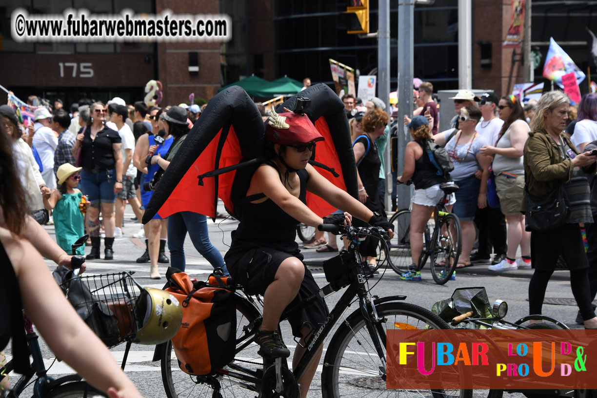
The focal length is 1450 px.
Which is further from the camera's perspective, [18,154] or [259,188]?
[259,188]

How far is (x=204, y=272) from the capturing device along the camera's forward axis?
17953 millimetres

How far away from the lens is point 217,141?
796cm

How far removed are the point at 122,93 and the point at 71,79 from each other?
2.78 meters

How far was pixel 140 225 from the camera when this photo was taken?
88.2ft

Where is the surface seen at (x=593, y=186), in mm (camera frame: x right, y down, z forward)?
(2619, -110, 12844)

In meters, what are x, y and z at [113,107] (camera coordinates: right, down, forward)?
(-2.97, -1.48, 23.27)

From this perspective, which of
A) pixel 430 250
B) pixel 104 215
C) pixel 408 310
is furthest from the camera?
pixel 104 215

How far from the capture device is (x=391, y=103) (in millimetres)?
35031

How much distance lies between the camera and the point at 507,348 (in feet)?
25.1

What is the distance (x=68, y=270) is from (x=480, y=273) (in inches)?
482

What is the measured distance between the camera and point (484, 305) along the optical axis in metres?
8.23

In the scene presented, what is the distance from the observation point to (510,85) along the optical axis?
65.2 metres

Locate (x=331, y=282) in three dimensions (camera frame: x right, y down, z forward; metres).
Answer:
(0.17, 0.43, 7.48)

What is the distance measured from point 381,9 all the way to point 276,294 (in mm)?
17410

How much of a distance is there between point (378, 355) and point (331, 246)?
13.9m

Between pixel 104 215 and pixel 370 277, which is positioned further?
pixel 104 215

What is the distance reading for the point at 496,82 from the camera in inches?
2559

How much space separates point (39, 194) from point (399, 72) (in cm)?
1071

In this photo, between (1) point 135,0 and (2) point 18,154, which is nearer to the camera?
(2) point 18,154

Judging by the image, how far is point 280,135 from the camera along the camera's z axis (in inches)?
299

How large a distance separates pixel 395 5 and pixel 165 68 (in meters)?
10.6

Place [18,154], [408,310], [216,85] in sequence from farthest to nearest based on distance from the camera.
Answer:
[216,85] > [408,310] > [18,154]
